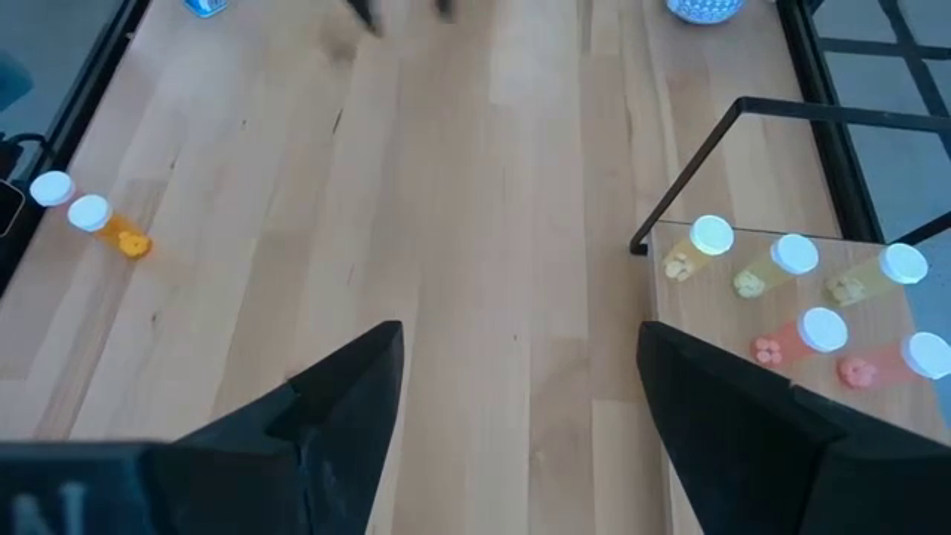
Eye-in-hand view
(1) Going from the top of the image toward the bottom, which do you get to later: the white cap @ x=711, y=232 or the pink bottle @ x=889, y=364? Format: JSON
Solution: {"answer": "the pink bottle"}
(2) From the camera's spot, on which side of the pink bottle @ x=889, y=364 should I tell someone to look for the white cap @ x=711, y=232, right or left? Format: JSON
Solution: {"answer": "left"}
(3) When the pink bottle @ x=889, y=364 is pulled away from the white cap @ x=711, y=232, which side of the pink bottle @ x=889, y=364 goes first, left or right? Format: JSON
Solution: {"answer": "right"}
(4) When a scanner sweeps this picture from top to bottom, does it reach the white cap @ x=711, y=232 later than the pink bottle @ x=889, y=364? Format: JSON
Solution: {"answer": "no"}
